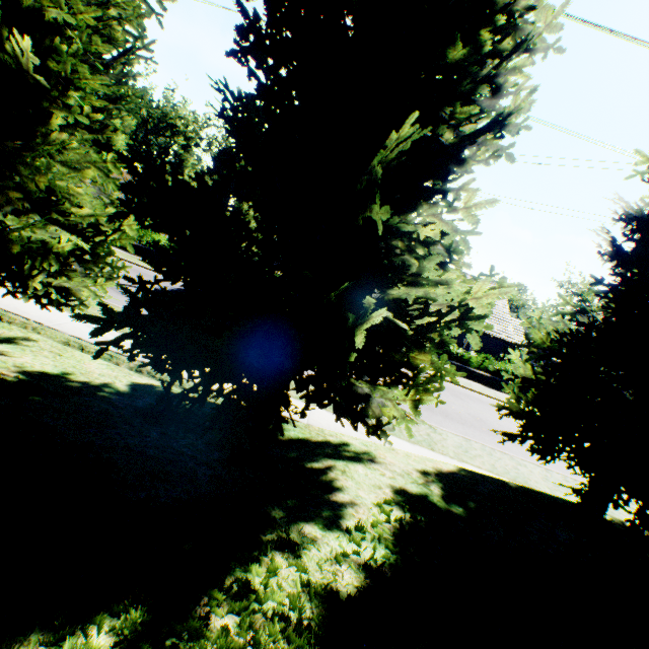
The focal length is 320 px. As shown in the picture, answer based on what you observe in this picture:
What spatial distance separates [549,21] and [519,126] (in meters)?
1.03

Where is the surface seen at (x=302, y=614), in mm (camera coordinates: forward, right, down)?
(2256, -152, 2013)

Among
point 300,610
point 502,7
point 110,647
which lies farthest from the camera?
point 502,7

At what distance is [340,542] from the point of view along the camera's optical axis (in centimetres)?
309

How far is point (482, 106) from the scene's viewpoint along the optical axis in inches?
179

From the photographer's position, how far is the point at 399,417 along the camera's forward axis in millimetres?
3770

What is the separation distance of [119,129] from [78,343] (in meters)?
26.3

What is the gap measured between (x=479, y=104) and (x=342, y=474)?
541 centimetres

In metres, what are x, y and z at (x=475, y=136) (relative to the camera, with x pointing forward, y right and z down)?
(4.12, 1.91, -2.39)

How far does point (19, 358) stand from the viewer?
5551 mm

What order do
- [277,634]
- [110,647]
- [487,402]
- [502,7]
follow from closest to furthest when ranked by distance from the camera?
1. [110,647]
2. [277,634]
3. [502,7]
4. [487,402]

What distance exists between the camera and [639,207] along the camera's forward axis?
5043 mm

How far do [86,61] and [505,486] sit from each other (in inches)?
396

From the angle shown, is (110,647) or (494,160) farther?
(494,160)

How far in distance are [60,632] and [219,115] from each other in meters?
5.36

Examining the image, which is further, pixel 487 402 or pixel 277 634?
pixel 487 402

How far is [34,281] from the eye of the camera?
15.9 ft

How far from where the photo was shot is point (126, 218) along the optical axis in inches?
127

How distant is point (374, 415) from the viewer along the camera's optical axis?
3.92 m

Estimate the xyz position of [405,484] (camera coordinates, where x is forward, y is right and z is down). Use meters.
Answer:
(4.52, 1.12, 2.22)

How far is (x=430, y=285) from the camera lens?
11.7 ft

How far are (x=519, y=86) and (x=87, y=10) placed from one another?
578 centimetres

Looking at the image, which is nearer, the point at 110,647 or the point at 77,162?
the point at 110,647
